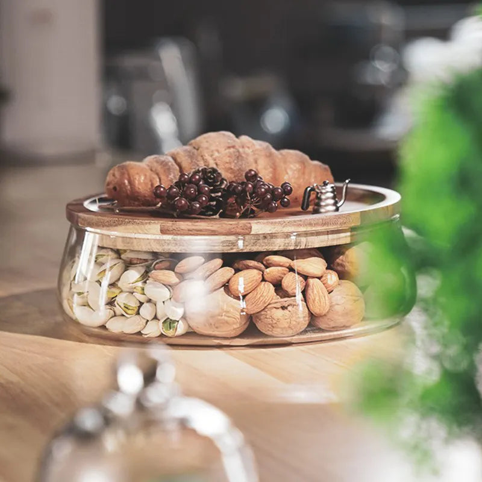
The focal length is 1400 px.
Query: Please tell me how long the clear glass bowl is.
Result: ~20.6 centimeters
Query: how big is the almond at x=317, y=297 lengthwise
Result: ~2.3 centimeters
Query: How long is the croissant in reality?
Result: ~13.9 centimeters
